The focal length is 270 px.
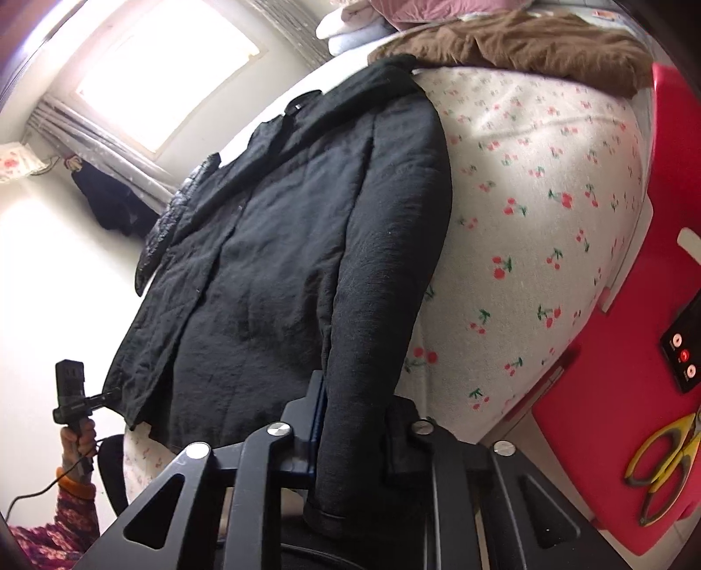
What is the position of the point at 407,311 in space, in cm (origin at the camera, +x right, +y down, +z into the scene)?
(2.1, 0.2, 10.3)

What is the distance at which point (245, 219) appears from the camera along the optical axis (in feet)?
1.064

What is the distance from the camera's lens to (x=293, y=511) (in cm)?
12.7

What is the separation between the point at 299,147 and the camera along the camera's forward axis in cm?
34.5

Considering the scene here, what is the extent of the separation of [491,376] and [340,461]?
9.8 cm

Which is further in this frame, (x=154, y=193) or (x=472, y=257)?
(x=154, y=193)

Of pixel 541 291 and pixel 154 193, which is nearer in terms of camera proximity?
pixel 541 291

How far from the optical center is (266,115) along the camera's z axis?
1.018m

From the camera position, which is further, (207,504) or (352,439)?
(352,439)

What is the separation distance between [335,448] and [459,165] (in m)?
0.219

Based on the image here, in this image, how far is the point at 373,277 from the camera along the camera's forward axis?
0.106 m

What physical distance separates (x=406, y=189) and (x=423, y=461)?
0.127 metres

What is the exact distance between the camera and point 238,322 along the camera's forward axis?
203mm

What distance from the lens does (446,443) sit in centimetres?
6.5

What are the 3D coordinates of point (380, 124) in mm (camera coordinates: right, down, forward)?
(31, -195, 242)

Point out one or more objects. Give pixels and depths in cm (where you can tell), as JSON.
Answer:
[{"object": "window", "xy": [171, 75]}, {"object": "black coat", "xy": [281, 263], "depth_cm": 20.1}]

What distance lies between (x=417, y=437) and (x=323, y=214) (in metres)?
0.185

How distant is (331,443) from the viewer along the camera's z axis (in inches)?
2.82
